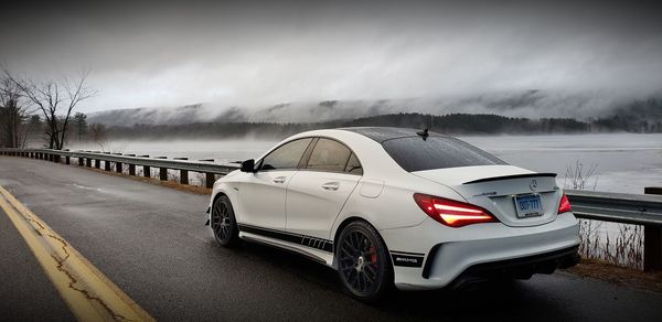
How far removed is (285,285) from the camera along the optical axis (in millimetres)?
4691

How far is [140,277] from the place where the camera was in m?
4.86

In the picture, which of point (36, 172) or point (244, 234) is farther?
point (36, 172)

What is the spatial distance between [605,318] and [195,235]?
5.03m

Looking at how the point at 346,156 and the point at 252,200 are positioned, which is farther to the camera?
the point at 252,200

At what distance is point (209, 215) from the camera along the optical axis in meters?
6.71

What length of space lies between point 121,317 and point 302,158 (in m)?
2.25

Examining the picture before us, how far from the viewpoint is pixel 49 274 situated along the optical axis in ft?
16.3

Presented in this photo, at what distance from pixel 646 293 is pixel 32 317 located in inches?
194

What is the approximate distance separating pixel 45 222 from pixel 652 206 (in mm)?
8114

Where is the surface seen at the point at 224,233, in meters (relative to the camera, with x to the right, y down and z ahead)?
(-1.28, 0.87, 6.26)

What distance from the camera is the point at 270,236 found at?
536 cm

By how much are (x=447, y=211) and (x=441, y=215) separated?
2.0 inches

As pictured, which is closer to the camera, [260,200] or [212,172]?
[260,200]

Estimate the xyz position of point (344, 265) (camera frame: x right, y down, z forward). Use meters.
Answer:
(0.12, 0.88, 4.36)

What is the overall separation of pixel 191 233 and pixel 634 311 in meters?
5.35

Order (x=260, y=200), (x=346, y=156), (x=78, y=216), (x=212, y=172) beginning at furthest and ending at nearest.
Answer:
(x=212, y=172) → (x=78, y=216) → (x=260, y=200) → (x=346, y=156)

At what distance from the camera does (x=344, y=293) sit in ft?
14.4

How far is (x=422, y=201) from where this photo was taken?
374cm

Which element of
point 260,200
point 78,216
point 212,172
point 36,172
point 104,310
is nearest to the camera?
point 104,310

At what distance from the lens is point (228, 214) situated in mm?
6195

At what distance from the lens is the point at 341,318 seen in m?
3.80

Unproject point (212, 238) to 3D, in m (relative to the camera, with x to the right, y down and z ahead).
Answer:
(-1.56, 1.02, 6.83)
